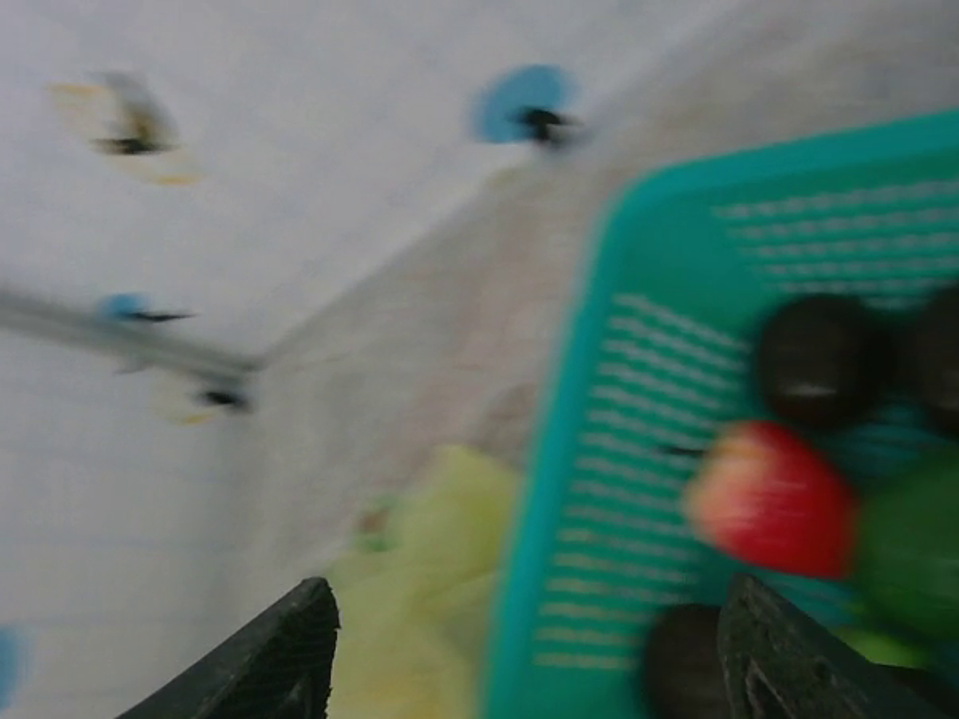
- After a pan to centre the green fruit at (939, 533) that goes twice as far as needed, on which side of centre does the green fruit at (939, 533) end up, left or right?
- left
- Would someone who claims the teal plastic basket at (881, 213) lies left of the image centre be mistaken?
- yes
